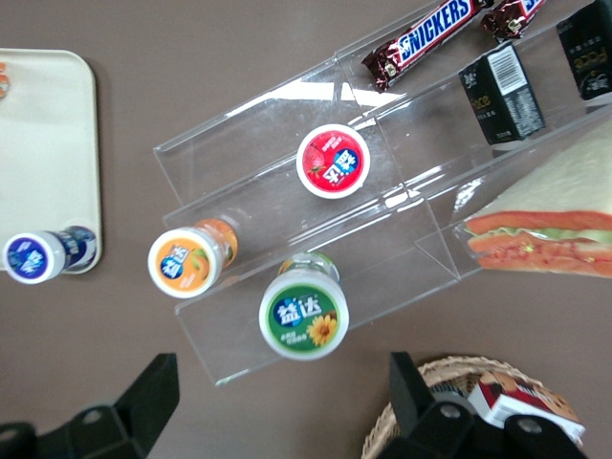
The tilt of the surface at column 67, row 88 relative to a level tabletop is 0 degrees.
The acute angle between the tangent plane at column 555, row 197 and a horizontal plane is 83 degrees.
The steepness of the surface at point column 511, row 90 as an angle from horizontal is 3 degrees.
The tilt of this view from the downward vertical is 8 degrees.
